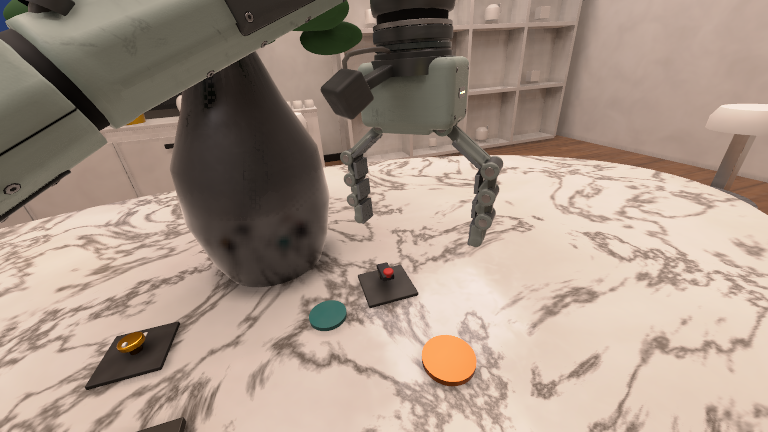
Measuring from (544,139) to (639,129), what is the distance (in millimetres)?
1171

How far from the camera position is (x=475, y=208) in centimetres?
26.4

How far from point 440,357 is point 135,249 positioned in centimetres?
85.2

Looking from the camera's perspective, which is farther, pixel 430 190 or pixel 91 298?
pixel 430 190

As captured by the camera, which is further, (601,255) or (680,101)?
(680,101)

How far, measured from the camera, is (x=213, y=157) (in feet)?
1.595

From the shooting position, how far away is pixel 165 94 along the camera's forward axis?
0.120 meters

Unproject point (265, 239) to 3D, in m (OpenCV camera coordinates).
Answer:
(-0.219, 0.043, 0.546)

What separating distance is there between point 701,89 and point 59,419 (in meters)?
4.840

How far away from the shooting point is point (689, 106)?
3.172 meters

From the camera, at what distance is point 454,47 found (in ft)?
12.487

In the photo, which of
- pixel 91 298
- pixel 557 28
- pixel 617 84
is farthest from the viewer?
pixel 557 28

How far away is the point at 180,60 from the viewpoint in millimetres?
115

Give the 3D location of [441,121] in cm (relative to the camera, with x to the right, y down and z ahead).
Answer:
(4.5, -7.4, 23.0)

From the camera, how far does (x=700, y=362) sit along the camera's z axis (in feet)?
1.385

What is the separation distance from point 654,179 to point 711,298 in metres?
0.662

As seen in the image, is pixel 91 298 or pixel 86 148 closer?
pixel 86 148

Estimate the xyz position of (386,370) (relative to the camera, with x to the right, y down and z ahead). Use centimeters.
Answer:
(0.4, 23.0, 44.0)

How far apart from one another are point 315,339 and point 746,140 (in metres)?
1.897

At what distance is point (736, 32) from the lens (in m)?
2.751

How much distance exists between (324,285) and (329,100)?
487mm

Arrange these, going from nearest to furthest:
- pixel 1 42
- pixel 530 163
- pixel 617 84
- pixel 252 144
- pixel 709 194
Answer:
pixel 1 42, pixel 252 144, pixel 709 194, pixel 530 163, pixel 617 84

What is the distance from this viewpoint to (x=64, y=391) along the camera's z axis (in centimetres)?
44.1
